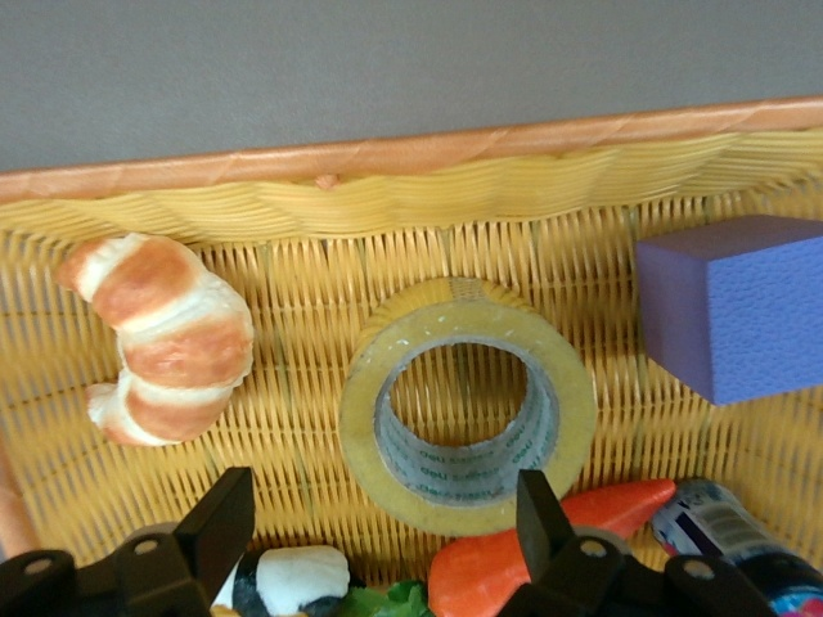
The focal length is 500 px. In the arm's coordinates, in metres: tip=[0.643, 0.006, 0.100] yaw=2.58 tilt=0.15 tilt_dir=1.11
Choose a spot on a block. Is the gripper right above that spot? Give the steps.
Block: at (738, 315)
Where the gripper would land: (391, 408)
Offset right in the picture ≈ 0.134 m
Offset up in the picture ≈ 0.052 m
Picture right, in the arm's axes = (cos(yaw), sin(yaw)) = (cos(2.58), sin(2.58)) = (-0.846, 0.533)
Picture up, in the arm's axes = (-sin(yaw), cos(yaw)) = (-0.533, -0.846)
Move = offset right × picture right + offset up × picture up = 0.134 × (-0.846, 0.533) + 0.052 × (-0.533, -0.846) = (-0.141, 0.027) m
New position = tip + move = (0.643, 0.006) + (-0.141, 0.027) = (0.502, 0.033) m
Length of the move = √((-0.141)² + 0.027²) = 0.144 m
Lined up (within 0.02 m)? 0.144 ≥ 0.02, so no
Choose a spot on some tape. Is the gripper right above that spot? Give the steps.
Tape: at (361, 419)
Where the gripper would land: (391, 408)
Offset right in the picture ≈ -0.011 m
Offset up in the picture ≈ 0.006 m (measured parallel to the ground, though from here the point appears below the landing spot)
Picture right, in the arm's axes = (cos(yaw), sin(yaw)) = (cos(2.58), sin(2.58)) = (-0.846, 0.533)
Picture up, in the arm's axes = (-sin(yaw), cos(yaw)) = (-0.533, -0.846)
Move = offset right × picture right + offset up × picture up = -0.011 × (-0.846, 0.533) + 0.006 × (-0.533, -0.846) = (0.006, -0.011) m
New position = tip + move = (0.643, 0.006) + (0.006, -0.011) = (0.649, -0.005) m
Length of the move = √(0.006² + (-0.011)²) = 0.013 m
Lined up (within 0.02 m)? 0.013 < 0.02, so yes
